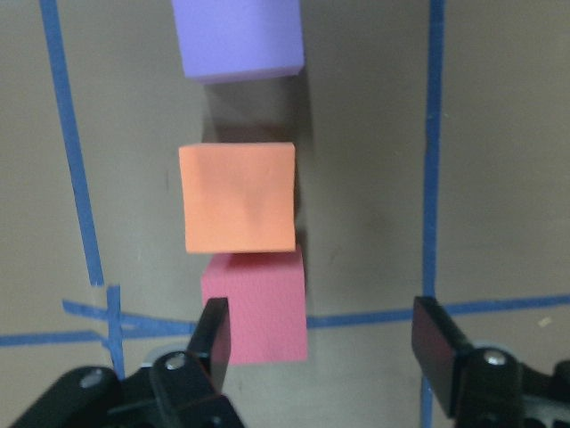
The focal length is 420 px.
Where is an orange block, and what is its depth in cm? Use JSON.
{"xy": [236, 185], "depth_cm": 21.4}
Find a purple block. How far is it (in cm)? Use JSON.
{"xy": [232, 40], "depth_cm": 19.8}
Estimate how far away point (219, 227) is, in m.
0.22
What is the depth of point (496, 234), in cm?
29.5
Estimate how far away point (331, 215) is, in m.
0.29
